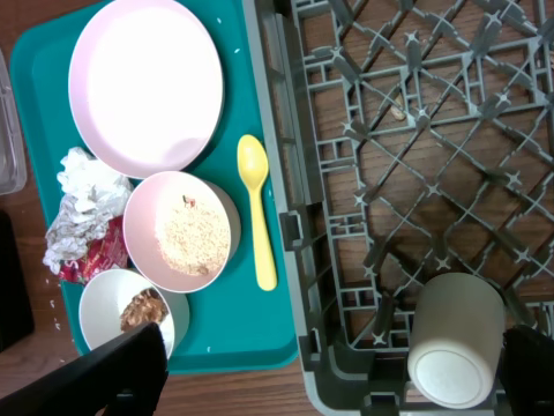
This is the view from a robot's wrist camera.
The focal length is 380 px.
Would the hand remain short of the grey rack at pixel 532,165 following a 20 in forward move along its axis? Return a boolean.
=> False
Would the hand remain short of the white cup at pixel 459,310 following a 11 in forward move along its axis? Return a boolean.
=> False
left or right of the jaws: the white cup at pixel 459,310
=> Right.
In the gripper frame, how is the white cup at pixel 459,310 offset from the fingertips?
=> Right by 3.6 in, down by 4.4 in and forward by 5.8 in.
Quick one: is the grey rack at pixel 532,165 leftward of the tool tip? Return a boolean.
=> False
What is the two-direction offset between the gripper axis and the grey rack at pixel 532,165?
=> Right by 6.6 in and down by 1.1 in.
